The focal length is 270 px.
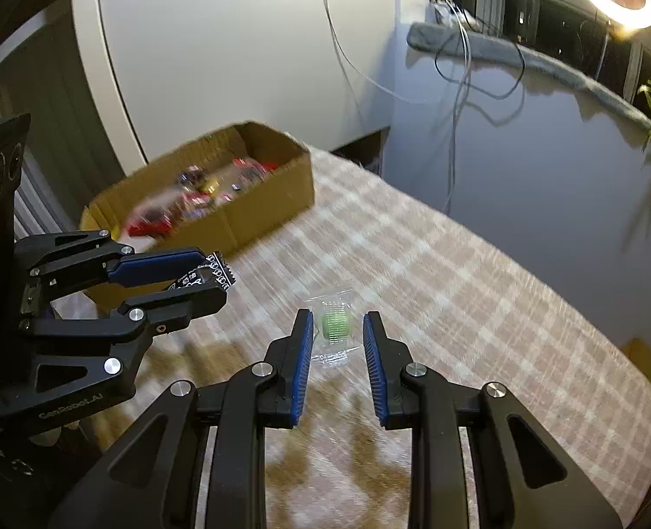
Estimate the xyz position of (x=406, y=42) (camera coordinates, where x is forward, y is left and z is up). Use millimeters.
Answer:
(468, -195, 544)

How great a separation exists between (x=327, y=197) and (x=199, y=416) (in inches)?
10.42

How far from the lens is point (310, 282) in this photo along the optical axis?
9.05 inches

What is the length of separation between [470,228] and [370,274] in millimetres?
585

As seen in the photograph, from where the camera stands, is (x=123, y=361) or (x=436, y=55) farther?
(x=436, y=55)

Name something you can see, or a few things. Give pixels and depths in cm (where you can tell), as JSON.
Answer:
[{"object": "clear-wrapped green candy", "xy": [333, 322]}, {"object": "plaid tablecloth", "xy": [464, 289], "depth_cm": 21.2}]

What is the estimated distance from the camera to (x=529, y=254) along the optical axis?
0.548 m

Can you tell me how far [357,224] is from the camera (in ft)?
0.879

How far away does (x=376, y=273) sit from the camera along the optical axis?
231 millimetres

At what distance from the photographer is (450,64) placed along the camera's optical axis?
1.419 ft

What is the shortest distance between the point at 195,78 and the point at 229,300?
0.349 meters

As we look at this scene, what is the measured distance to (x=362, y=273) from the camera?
23.2 cm

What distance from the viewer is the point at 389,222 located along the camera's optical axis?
26.7cm

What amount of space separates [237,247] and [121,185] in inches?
7.77

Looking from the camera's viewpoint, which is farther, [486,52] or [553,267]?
[553,267]

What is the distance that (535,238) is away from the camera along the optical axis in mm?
510

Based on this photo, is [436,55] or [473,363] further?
[436,55]

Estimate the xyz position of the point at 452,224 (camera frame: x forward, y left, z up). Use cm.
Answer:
(26.1, -13.5, 4.2)
